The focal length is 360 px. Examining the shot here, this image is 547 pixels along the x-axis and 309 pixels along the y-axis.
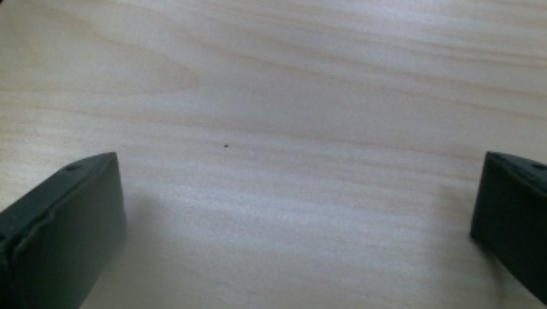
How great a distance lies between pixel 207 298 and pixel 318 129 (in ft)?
0.188

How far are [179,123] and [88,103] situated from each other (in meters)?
0.031

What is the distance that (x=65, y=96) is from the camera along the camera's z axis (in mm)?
116

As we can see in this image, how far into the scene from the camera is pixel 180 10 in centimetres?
13.2

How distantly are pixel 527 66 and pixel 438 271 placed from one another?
8.0cm

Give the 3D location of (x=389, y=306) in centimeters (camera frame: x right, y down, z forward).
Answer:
(2.9, 3.8, 9.1)

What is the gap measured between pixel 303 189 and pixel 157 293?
0.155ft

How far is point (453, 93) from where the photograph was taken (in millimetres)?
118

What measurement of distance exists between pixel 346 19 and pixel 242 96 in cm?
5.1

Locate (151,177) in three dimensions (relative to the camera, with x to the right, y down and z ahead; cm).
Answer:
(-3.6, 0.7, 10.4)

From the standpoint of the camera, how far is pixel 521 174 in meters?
0.074

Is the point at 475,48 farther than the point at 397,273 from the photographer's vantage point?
Yes

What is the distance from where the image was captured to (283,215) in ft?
0.330

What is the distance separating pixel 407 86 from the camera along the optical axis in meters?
0.119

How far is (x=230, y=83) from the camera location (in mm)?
119

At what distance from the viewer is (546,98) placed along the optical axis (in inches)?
4.64

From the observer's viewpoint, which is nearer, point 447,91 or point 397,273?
point 397,273

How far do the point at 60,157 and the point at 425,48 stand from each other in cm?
12.5

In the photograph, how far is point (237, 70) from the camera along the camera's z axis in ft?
0.398

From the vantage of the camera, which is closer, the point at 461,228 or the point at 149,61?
the point at 461,228

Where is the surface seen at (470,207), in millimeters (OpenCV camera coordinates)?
(55, 15, 102)
